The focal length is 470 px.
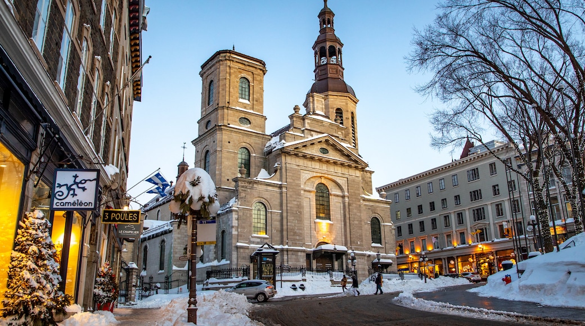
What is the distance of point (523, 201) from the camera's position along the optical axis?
173 ft

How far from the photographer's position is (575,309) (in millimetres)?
13766

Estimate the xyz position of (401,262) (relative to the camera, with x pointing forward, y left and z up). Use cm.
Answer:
(6688, -1565, -1428)

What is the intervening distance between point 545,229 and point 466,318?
1522cm

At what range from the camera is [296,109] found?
163ft

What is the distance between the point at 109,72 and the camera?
713 inches

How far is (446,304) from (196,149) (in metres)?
37.5

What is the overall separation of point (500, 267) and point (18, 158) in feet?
177

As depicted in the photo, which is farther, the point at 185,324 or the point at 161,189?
the point at 161,189

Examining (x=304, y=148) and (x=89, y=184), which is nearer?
(x=89, y=184)

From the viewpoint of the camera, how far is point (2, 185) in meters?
8.36

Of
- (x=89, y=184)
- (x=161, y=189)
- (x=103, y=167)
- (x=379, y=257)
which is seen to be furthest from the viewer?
(x=379, y=257)

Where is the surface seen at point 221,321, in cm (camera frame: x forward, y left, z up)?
(1177, 178, -400)

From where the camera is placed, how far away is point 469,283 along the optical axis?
140 ft

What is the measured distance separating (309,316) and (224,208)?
2752cm

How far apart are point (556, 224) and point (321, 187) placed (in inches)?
1004

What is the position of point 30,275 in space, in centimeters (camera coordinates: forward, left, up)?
(833, 467, -200)

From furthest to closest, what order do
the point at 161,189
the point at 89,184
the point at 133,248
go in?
the point at 133,248 > the point at 161,189 > the point at 89,184

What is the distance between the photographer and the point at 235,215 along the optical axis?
39.7m

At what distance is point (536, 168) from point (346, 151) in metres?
23.9

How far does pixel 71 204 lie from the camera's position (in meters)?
9.84

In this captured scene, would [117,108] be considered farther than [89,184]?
Yes

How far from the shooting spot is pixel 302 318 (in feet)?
47.1
